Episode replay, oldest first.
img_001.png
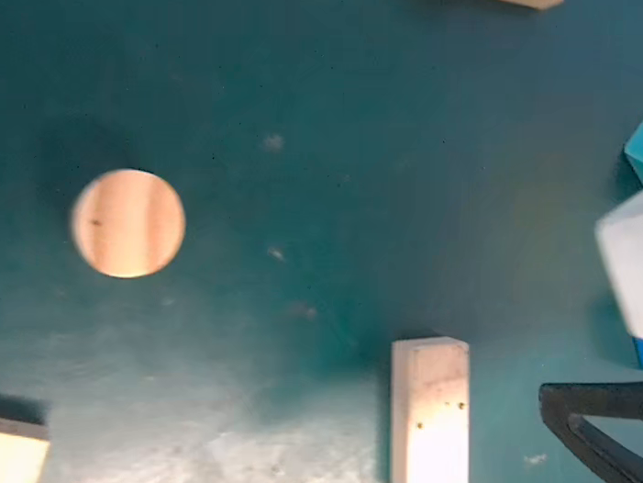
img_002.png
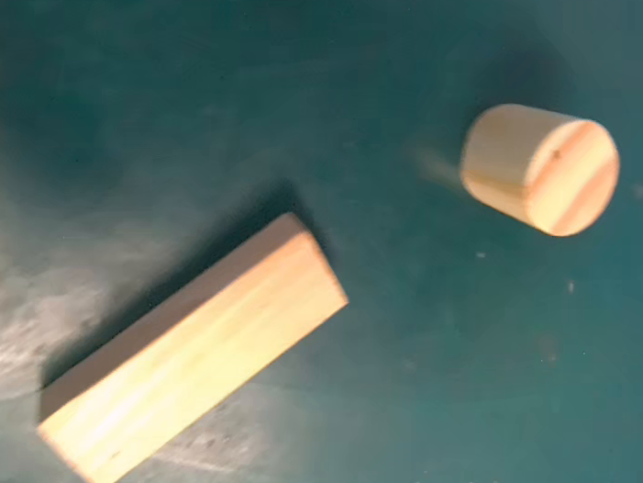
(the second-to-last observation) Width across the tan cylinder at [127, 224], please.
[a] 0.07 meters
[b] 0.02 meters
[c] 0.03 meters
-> [c] 0.03 meters
